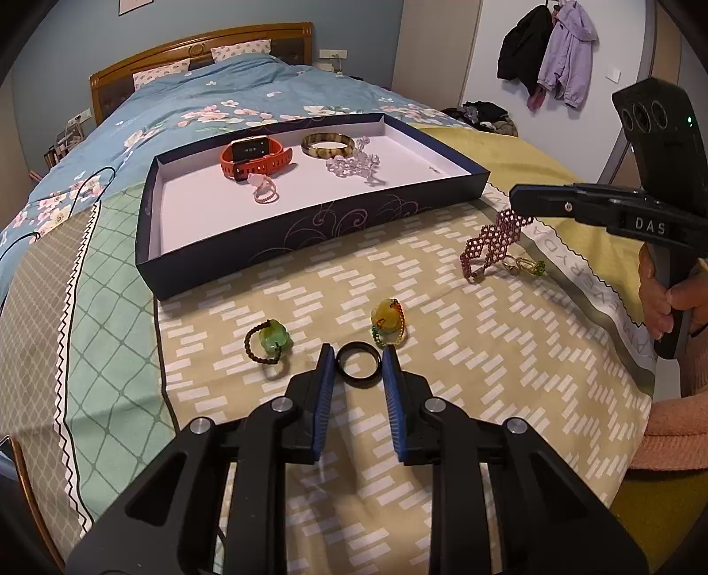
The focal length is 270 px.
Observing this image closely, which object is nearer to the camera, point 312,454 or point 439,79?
point 312,454

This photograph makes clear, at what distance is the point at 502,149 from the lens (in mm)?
393

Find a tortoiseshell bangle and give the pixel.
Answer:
[327,145]

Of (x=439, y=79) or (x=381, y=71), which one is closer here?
(x=439, y=79)

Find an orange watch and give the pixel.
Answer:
[254, 156]

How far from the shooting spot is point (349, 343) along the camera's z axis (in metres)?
0.135

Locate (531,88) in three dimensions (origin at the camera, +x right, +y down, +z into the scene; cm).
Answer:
(100.3, -113.5, 101.1)

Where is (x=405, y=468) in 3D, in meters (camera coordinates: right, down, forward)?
(0.021, 0.079, 0.097)

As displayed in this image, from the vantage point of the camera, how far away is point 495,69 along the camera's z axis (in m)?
1.235

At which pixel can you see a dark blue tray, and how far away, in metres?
(283, 239), 0.162 metres

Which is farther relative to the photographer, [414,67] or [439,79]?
[414,67]

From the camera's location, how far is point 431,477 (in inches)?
3.72

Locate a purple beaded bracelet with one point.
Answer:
(493,241)

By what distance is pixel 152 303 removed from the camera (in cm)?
13.4

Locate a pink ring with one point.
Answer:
(265, 189)

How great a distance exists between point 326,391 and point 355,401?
0.086 ft

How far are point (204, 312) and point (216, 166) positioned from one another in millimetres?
189

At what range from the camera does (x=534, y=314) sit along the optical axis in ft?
0.528

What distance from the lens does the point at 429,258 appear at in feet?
0.604

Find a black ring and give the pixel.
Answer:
[358, 365]

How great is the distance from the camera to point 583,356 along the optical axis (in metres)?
0.139

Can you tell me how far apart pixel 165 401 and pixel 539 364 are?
0.208m

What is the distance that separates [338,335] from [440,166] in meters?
0.242
